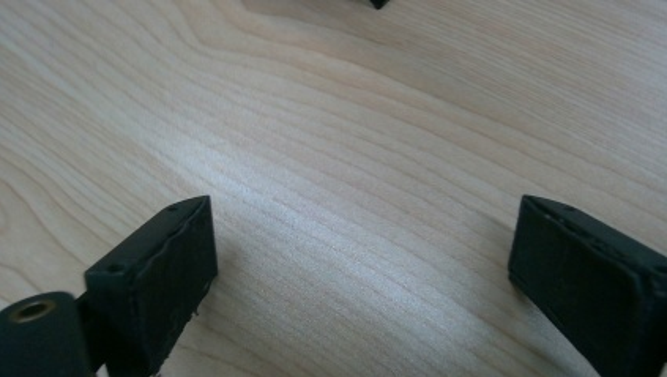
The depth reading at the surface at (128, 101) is 0.127 meters.
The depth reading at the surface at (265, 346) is 0.093 meters.
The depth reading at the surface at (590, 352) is 0.066 meters.
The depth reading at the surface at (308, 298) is 0.097 meters.
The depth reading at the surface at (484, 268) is 0.100 meters.
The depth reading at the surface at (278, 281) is 0.100 meters.
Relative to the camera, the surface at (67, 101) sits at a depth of 0.127 meters.
